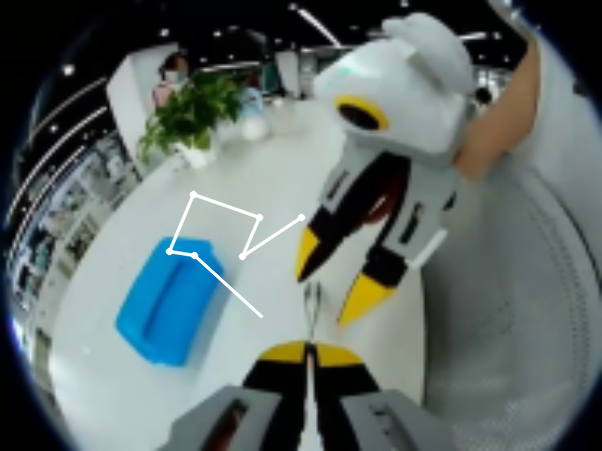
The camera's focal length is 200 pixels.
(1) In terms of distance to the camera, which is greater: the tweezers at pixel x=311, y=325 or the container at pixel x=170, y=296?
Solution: The container
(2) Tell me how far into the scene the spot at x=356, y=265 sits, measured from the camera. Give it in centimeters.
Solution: Roughly 24.2 cm
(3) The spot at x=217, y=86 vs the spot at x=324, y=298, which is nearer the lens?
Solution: The spot at x=324, y=298
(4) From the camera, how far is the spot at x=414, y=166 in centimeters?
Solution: Roughly 10.1 cm
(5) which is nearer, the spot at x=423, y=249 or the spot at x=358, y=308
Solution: The spot at x=423, y=249
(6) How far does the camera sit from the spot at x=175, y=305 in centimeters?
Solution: Roughly 23.3 cm
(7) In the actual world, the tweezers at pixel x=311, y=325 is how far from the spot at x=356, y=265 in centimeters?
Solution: Roughly 9.2 cm
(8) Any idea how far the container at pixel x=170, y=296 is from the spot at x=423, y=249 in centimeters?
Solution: Roughly 32.5 cm
